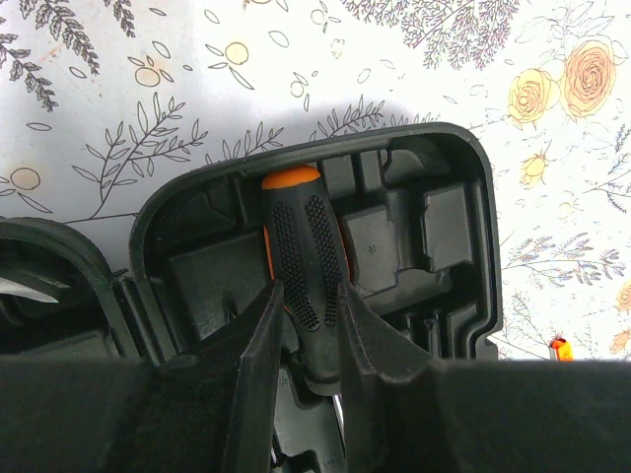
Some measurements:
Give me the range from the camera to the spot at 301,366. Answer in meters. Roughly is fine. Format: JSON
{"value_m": 0.17}

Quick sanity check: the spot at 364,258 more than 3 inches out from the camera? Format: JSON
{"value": true}

